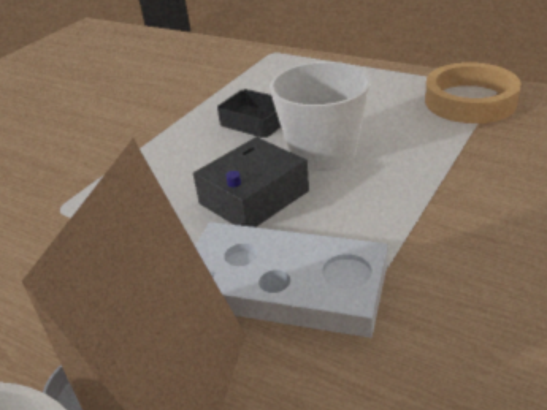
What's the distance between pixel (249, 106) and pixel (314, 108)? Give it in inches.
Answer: ~7.1 inches
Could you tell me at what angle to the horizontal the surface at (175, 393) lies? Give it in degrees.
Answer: ~74 deg
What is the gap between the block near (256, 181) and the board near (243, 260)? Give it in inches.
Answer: ~0.5 inches
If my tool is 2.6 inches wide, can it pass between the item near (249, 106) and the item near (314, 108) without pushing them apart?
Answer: no
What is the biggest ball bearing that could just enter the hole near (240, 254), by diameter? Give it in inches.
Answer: ~1.0 inches
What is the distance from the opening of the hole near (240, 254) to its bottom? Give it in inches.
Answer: ~0.3 inches
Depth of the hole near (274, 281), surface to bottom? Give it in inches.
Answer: ~0.6 inches
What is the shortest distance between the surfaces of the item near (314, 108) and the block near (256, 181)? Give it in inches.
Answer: ~0.7 inches
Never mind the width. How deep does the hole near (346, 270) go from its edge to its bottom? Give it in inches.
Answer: ~0.2 inches
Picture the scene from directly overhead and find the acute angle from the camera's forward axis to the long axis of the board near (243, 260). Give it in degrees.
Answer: ~69 deg
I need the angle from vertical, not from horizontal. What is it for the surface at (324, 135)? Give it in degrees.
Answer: ~10 deg
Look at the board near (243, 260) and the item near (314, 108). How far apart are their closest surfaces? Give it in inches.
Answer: ~4.2 inches
